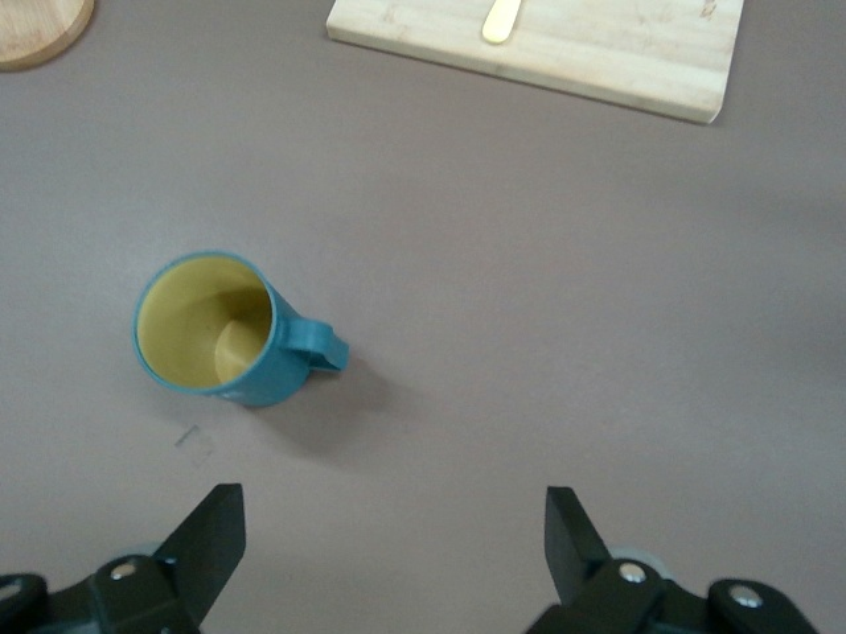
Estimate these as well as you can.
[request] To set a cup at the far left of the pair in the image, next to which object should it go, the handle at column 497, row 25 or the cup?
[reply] the cup
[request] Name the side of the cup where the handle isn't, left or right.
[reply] left
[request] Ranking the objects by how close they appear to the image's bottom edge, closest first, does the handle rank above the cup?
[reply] no
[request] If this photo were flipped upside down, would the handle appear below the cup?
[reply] yes
